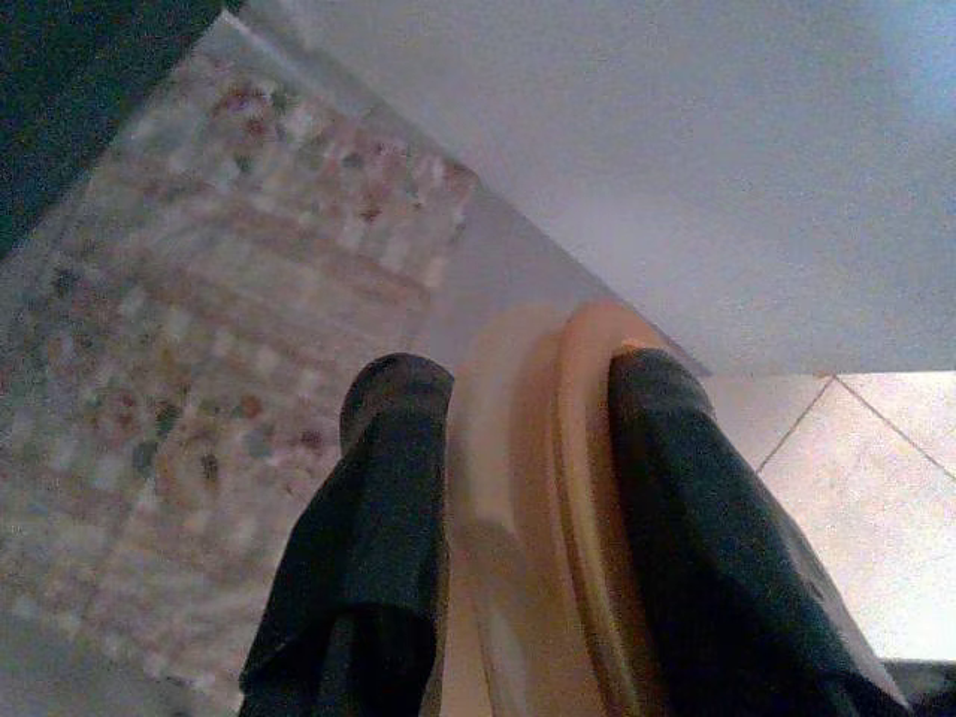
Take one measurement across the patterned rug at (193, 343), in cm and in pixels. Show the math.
Real size ≈ 62.2 cm
Edge pixels: (58, 626), (312, 97)
Size in the image = sqrt((312 - 58)^2 + (626 - 97)^2) = 587 px
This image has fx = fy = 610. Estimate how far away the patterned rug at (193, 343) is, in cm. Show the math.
Depth = focal length * real size / size in the image = 610 * 62.2 / 587 = 64.6 cm
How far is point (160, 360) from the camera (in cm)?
64.1
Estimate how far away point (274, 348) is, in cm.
64.7
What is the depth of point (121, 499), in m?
0.638
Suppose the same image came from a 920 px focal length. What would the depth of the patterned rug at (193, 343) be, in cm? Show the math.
Depth = focal length * real size / size in the image = 920 * 62.2 / 587 = 97.5 cm
